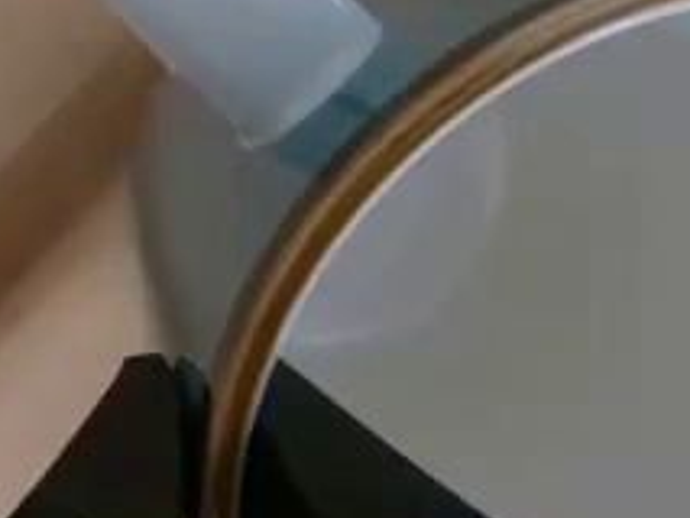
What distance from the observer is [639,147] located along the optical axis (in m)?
0.130

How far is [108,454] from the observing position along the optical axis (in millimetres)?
81

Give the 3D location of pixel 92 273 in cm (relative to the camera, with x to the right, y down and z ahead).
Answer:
(-5.3, 0.3, 21.8)

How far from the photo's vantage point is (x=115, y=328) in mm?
225

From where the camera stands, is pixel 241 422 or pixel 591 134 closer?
pixel 241 422

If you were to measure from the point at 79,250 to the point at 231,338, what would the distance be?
136 millimetres

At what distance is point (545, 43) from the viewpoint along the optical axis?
0.085 meters

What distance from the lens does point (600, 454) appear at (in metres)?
0.136

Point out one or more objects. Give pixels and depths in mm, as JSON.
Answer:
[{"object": "teal mug", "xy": [643, 322], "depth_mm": 136}]

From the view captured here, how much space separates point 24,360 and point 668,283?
5.28 inches

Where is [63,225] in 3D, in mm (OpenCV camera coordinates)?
(-71, -8, 257)

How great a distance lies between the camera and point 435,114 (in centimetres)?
8.2

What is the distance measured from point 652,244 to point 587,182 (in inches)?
0.40

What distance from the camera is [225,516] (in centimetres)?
9.1

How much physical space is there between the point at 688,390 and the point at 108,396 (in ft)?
0.240

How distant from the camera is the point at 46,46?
0.775 feet
